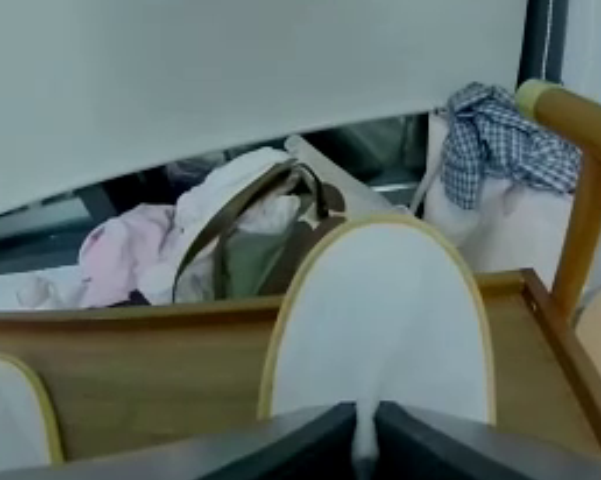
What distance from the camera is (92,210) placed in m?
0.726

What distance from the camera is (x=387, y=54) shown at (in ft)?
1.723

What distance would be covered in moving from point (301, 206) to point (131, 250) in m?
0.369

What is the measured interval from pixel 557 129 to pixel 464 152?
33.9 cm

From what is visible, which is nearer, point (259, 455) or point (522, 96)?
point (259, 455)

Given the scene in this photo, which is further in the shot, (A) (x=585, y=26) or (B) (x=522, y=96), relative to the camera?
(A) (x=585, y=26)

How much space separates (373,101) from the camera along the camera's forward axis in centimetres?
57.9

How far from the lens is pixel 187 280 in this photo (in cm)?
54.0

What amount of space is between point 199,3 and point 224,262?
39.0 centimetres

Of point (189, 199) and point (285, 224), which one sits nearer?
point (285, 224)

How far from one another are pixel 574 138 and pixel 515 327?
0.398 ft

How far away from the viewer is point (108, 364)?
0.813 ft

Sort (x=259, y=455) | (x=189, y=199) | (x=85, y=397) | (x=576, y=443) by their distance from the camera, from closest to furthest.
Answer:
(x=259, y=455)
(x=576, y=443)
(x=85, y=397)
(x=189, y=199)

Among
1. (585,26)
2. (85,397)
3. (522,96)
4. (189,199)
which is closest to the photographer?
(522,96)

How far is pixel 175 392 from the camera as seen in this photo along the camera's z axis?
219 millimetres

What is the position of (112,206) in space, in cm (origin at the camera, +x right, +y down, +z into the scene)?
(-39.2, -6.9, 71.5)

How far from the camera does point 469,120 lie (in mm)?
477

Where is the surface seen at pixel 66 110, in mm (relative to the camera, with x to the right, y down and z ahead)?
(-426, -226, 578)

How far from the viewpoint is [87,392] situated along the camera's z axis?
0.232 meters

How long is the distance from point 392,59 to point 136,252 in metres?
0.583

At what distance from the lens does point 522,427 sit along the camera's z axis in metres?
0.144

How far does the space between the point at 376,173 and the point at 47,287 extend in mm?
760

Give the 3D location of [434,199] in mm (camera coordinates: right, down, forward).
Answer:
(234, -73, 586)
